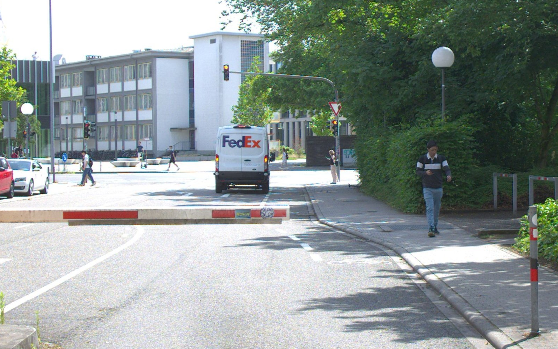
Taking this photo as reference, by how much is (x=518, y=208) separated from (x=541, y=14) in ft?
15.0

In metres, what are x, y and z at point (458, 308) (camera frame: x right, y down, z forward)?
(1.79, 1.33, 11.98)

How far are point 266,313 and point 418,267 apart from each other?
16.0ft

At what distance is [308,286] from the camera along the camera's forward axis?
555 inches

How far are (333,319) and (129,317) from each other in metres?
1.91

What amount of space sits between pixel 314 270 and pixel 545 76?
1623 cm

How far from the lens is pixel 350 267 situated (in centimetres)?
1613

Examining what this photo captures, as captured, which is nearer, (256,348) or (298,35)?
(256,348)

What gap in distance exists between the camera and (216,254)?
59.6ft

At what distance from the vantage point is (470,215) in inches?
1050

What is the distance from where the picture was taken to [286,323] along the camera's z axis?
1080cm

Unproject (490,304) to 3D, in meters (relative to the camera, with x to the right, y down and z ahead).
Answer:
(2.08, 1.27, 11.76)

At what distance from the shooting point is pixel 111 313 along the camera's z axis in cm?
1146

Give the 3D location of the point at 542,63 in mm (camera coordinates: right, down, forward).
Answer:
(6314, -2632, 28643)

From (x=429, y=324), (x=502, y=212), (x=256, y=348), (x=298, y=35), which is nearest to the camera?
(x=256, y=348)

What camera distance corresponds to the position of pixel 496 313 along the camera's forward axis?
440 inches

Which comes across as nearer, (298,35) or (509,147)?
(509,147)

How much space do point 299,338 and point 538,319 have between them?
7.50ft

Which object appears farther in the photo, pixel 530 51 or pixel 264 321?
pixel 530 51

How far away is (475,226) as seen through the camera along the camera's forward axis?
75.8 feet

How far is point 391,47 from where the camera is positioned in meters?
36.6

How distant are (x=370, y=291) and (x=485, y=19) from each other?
43.1 feet

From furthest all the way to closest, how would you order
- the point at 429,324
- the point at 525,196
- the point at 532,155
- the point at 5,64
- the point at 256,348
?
1. the point at 5,64
2. the point at 532,155
3. the point at 525,196
4. the point at 429,324
5. the point at 256,348
